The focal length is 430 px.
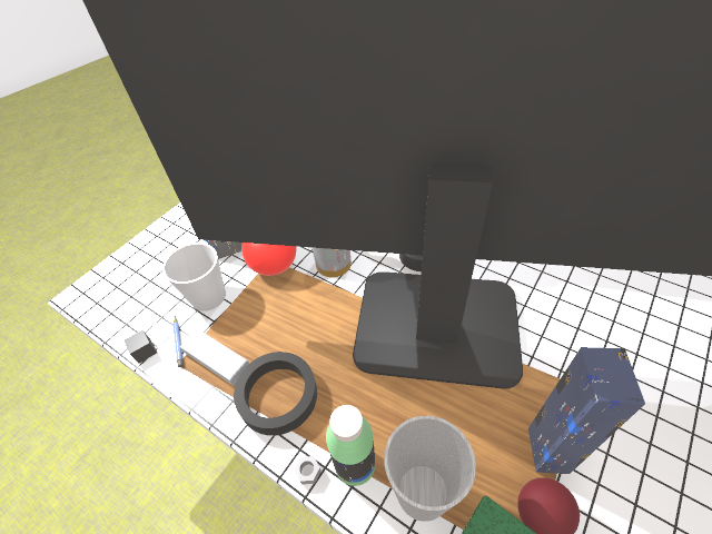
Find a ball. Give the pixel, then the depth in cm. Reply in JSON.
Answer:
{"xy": [549, 507], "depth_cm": 41.1}

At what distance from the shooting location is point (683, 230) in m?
0.42

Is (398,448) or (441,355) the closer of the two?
(398,448)

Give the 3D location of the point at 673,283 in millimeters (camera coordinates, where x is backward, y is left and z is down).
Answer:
(-636, -465, 24)

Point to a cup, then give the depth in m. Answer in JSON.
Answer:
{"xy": [194, 267], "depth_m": 0.660}

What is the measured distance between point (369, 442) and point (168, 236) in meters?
0.54

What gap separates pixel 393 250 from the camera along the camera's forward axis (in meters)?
0.50

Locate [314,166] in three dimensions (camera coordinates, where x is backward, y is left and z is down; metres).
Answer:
(-0.427, 0.041, -0.099)

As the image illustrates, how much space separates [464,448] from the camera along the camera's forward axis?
15.98 inches

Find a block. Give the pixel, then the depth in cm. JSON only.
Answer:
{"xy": [215, 356], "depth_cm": 58.2}

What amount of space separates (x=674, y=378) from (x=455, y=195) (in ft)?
1.31

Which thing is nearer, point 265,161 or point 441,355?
point 265,161

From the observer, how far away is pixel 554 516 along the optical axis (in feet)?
1.33

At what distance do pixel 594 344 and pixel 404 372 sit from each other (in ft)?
0.85

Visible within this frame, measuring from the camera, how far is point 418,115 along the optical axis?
36.9cm

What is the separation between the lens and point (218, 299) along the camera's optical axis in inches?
25.67

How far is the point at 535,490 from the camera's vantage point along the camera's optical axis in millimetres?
426

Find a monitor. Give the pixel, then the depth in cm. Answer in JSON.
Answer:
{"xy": [452, 107], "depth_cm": 35.9}

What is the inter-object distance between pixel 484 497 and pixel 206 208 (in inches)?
16.80

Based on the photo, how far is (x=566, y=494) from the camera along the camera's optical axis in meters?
0.42

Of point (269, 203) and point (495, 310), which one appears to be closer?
point (269, 203)
